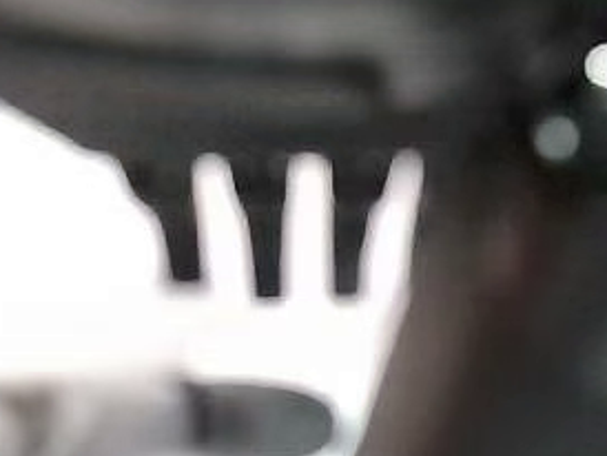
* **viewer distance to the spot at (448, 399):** 70 millimeters
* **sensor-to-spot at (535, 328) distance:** 62 millimeters
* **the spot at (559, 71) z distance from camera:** 56 millimeters
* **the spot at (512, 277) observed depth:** 62 millimeters
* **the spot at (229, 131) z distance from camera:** 66 millimeters
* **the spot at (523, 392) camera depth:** 65 millimeters
